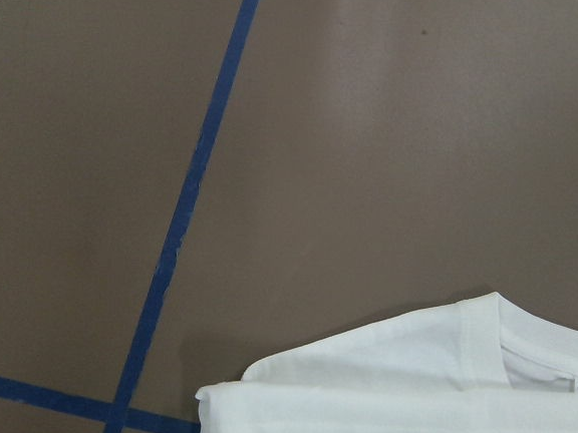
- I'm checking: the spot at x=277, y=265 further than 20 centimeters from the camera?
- yes
